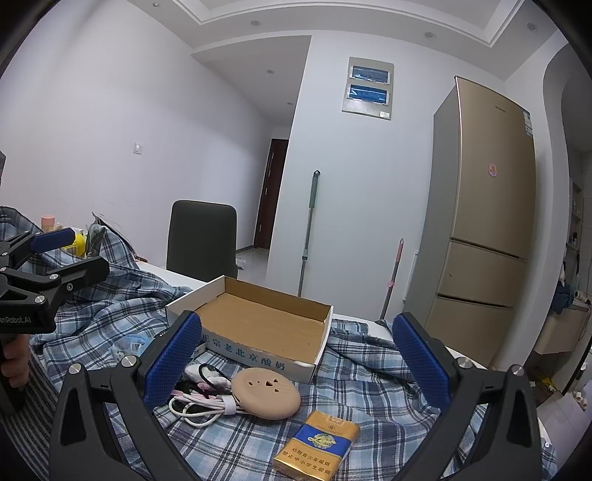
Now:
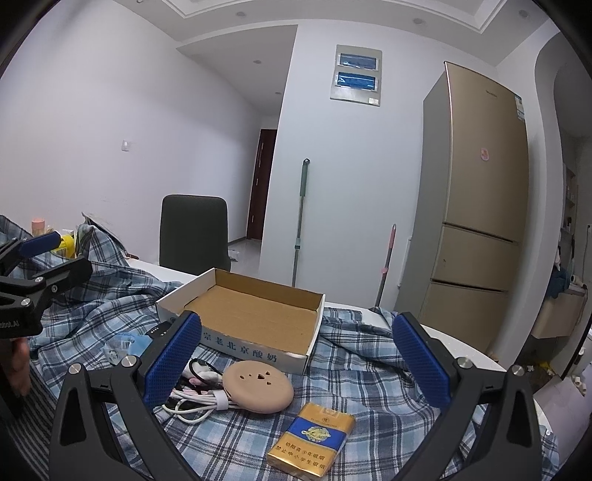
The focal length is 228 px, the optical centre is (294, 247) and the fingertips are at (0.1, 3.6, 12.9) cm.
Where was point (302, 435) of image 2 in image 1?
[308, 441]
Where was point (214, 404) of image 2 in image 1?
[222, 409]
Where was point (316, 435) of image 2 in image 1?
[322, 441]
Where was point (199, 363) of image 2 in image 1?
[208, 369]
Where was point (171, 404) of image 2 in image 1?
[179, 407]
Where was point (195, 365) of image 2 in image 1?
[205, 369]
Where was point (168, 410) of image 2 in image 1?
[175, 412]
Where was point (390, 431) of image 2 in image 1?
[394, 440]
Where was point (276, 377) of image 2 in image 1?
[283, 385]
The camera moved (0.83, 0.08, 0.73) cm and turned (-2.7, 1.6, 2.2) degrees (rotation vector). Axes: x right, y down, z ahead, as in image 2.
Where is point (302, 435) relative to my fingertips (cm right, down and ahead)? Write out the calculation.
In image 1: (308, 441)
Lens distortion: too large to triangulate
Estimated depth ~ 15.9 cm
Right of the camera ~ 0.7 cm
Down from the camera ~ 17.7 cm
From the fingertips = (right, down, depth) - fingertips = (0.7, 17.7, 15.9) - (0.1, 3.6, 12.9) = (0.6, 14.1, 3.0) cm
Would closing now pinch that exact spot? no
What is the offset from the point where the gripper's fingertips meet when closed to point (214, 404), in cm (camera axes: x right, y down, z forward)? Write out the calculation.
In image 1: (222, 409)
Lens distortion: too large to triangulate
Estimated depth ~ 18.2 cm
Right of the camera ~ -8.3 cm
Down from the camera ~ 16.2 cm
From the fingertips = (right, down, depth) - fingertips = (-8.3, 16.2, 18.2) - (0.1, 3.6, 12.9) = (-8.4, 12.6, 5.3) cm
Would closing now pinch that exact spot? no
